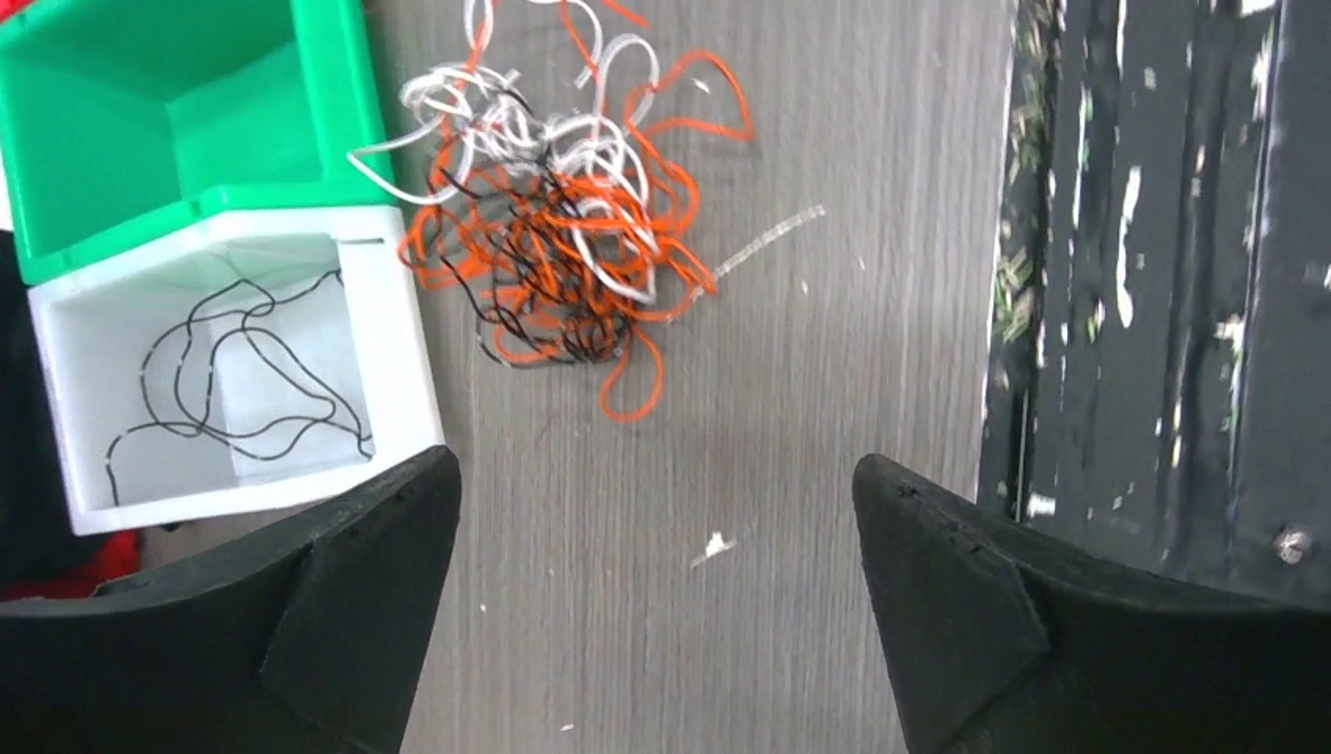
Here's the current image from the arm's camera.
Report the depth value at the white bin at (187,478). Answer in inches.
14.1 in
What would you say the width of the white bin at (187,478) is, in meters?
0.120 m
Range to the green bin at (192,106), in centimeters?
37.7 cm
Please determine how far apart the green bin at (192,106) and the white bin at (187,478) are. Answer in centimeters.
20.7 cm
